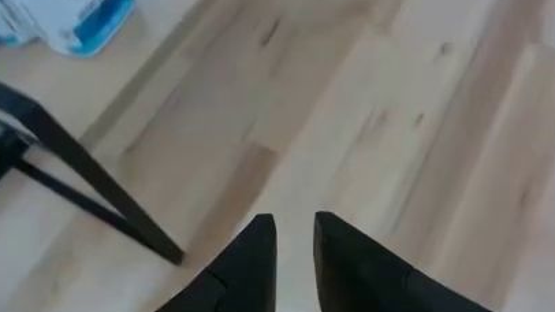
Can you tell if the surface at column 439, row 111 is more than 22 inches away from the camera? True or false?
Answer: False.
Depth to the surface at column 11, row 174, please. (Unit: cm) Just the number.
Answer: 39.0
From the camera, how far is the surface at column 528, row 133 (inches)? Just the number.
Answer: 13.0
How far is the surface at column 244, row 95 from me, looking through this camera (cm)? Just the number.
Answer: 39.4
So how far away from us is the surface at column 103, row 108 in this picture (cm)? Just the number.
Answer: 21.0
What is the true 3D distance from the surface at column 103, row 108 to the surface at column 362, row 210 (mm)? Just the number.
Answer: 192
